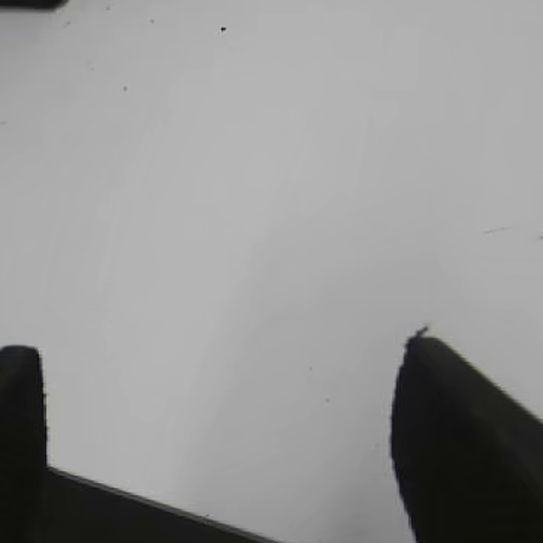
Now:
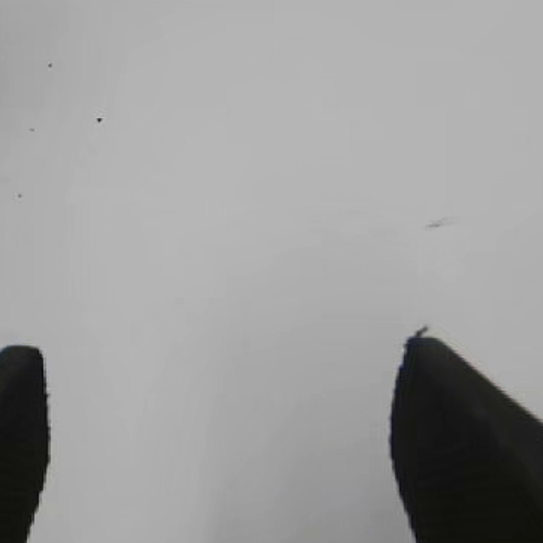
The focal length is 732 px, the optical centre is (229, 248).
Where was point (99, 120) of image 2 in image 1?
[219, 29]
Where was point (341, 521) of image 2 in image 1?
[359, 508]
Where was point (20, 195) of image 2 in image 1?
[124, 87]
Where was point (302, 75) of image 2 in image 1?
[447, 34]
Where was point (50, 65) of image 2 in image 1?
out of view
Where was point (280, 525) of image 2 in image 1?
[297, 494]
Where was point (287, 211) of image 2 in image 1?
[391, 178]
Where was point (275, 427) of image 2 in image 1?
[318, 396]
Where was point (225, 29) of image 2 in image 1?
out of view
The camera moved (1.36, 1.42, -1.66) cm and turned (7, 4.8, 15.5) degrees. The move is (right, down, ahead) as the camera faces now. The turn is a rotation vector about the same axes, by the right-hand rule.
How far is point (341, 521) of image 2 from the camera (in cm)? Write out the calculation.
Match in image 1: (359, 508)
Lens distortion: small
With the camera's turn undone = (359, 508) rotated by (-7, -4.8, -15.5) degrees = (381, 569)
Parallax in y = 569 - 521 = 48 px
Pixels from centre = 569 - 248 = 321 px
Depth = (focal length · move down - pixels from centre · move ahead) / parallax = (732 · 1.42 - 321 · (-1.66)) / 48 = (1039.44 - (-532.86)) / 48 = 1572.3 / 48 = 32.8 cm
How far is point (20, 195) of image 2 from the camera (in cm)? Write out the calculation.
Match in image 1: (124, 87)
Lens distortion: small
With the camera's turn undone = (124, 87) rotated by (-7, -4.8, -15.5) degrees = (36, 218)
Parallax in y = 218 - 195 = 23 px
Pixels from centre = 218 - 248 = -30 px
Depth = (focal length · move down - pixels from centre · move ahead) / parallax = (732 · 1.42 - (-30) · (-1.66)) / 23 = (1039.44 - 49.8) / 23 = 989.64 / 23 = 43.0 cm
